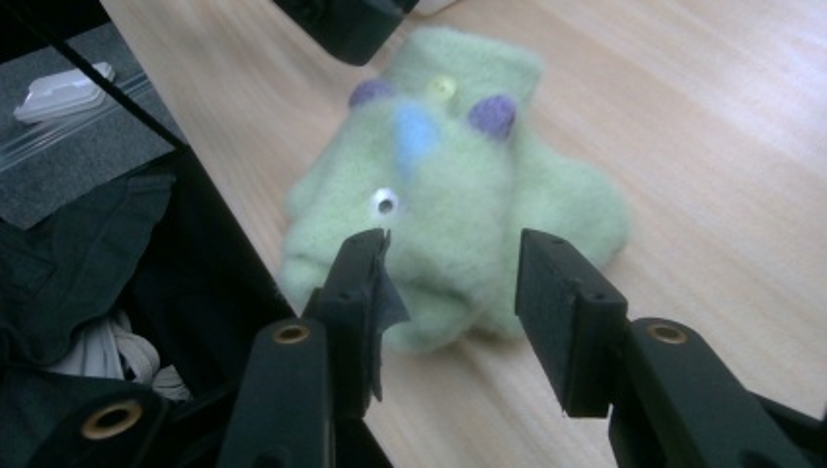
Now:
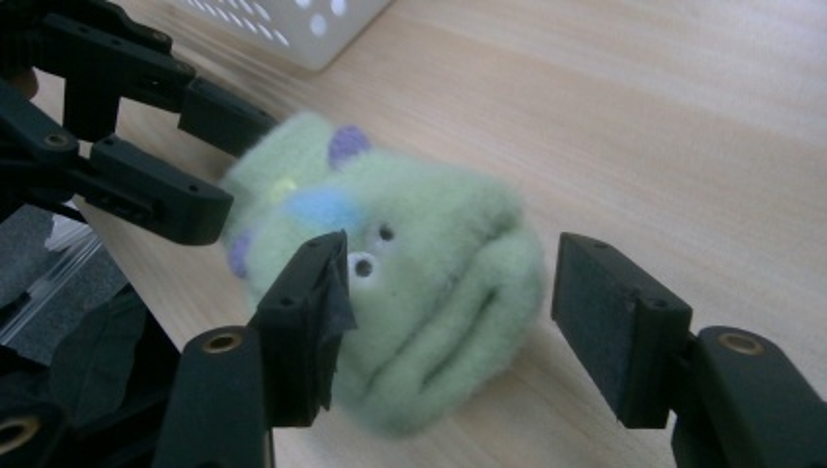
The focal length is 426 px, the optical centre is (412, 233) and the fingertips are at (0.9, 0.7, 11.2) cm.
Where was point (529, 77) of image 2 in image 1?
[629, 80]
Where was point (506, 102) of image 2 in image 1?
[604, 96]
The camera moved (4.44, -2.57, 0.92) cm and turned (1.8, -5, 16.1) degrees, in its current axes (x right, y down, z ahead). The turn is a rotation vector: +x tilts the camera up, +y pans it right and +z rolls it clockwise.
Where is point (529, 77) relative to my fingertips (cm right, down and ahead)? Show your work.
In image 1: (629, 80)
Lens distortion: small
Without the rotation = (629, 80) rotated by (-1.8, 5, -16.1) degrees = (622, 27)
Parallax in x = 622 − 529 = 93 px
Pixels from centre = 622 − 412 = 210 px
Depth = (focal length × move right − pixels from centre × move ahead) / parallax = (426 × 4.44 − 210 × 0.92) / 93 = (1891.44 − 193.2) / 93 = 1698.24 / 93 = 18.3 cm
Right of the camera = (x − centre x) × depth / focal length = (529 − 412) × 18.3 / 426 = 5.0 cm
Down from the camera = (y − centre y) × depth / focal length = (77 − 233) × 18.3 / 426 = -6.7 cm
From the fingertips = (right, down, depth) − fingertips = (5.0, -6.7, 18.3) − (0.9, 0.7, 11.2) = (4.1, -7.4, 7.1) cm
Would the fingertips close on that exact spot? no
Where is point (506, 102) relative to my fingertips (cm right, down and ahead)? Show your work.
In image 1: (604, 96)
Lens distortion: small
Without the rotation = (604, 96) rotated by (-1.8, 5, -16.1) degrees = (602, 51)
Parallax in x = 602 − 506 = 96 px
Pixels from centre = 602 − 412 = 190 px
Depth = (focal length × move right − pixels from centre × move ahead) / parallax = (426 × 4.44 − 190 × 0.92) / 96 = (1891.44 − 174.8) / 96 = 1716.64 / 96 = 17.9 cm
Right of the camera = (x − centre x) × depth / focal length = (506 − 412) × 17.9 / 426 = 3.9 cm
Down from the camera = (y − centre y) × depth / focal length = (102 − 233) × 17.9 / 426 = -5.5 cm
From the fingertips = (right, down, depth) − fingertips = (3.9, -5.5, 17.9) − (0.9, 0.7, 11.2) = (3.0, -6.2, 6.7) cm
Would the fingertips close on that exact spot? no
